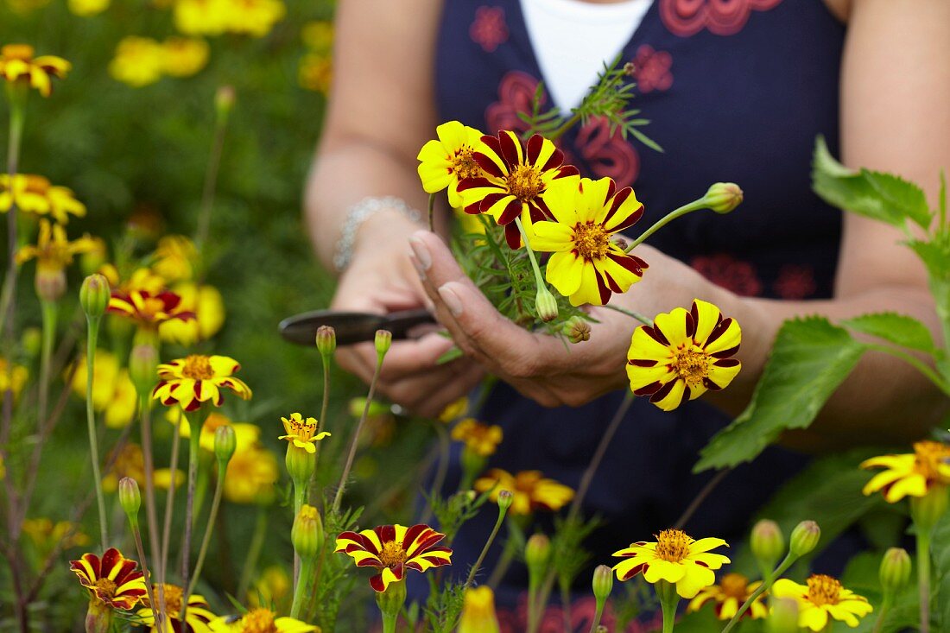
Query: Compare the depth of the yellow marigold flower located at (589, 239) and the silver beaded bracelet located at (361, 218). Which is farther?
Result: the silver beaded bracelet
Query: How long is the small yellow flower located at (673, 560), as best you can tell?
Result: 4 cm
Query: Is the yellow marigold flower located at (589, 239) small enough across to fit a 2 cm opening?
Result: no
Query: How far back from the lens is the small yellow flower located at (673, 560)?
Result: 63 cm
Query: Of the two, the green plant stalk located at (91, 423) and the green leaf located at (787, 389), which is closest to the camera?
Result: the green plant stalk
